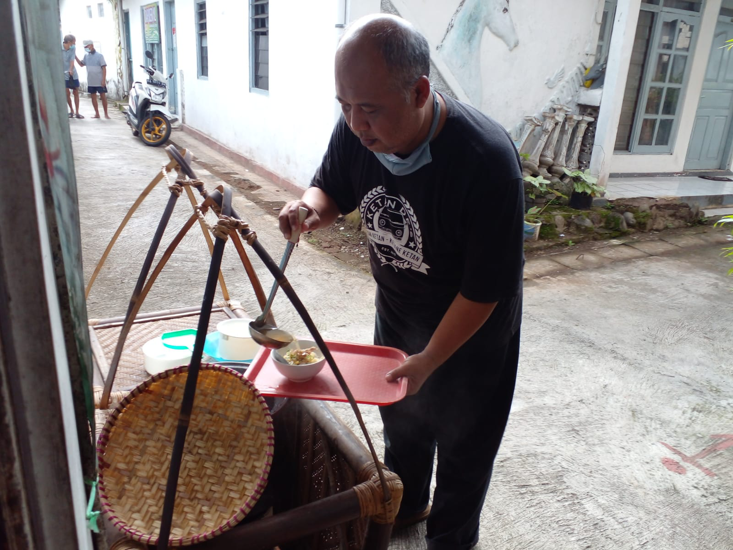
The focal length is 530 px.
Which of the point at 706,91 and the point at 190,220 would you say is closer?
the point at 190,220

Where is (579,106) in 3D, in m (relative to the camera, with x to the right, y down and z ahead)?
(2.44, -1.93, 6.06)

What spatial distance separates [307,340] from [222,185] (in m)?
0.65

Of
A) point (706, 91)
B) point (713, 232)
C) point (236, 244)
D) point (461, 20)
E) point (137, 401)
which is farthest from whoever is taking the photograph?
point (706, 91)

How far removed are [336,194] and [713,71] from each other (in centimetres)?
761

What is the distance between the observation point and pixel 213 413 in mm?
1343

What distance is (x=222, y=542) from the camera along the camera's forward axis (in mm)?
1083

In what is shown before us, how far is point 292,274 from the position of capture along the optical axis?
4.15 metres

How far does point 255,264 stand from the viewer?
421 centimetres

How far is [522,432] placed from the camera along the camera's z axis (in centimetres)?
253

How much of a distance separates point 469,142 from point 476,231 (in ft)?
0.72

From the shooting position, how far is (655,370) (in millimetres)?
3150

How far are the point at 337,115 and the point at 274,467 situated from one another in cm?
407

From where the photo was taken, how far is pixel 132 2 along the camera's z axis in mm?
12977

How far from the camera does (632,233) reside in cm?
575

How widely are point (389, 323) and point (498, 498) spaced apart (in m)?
0.95

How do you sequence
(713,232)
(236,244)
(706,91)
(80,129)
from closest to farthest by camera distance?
(236,244), (713,232), (706,91), (80,129)

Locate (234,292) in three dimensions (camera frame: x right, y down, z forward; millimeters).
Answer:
(-938, 122, 3770)

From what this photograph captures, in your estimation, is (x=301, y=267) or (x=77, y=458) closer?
(x=77, y=458)

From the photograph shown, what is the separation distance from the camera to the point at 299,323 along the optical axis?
3.38 meters

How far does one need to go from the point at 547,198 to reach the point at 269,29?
3.91 metres

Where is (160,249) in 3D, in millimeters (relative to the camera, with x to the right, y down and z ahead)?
(-1742, -218, 4469)

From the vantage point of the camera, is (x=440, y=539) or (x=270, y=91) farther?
(x=270, y=91)
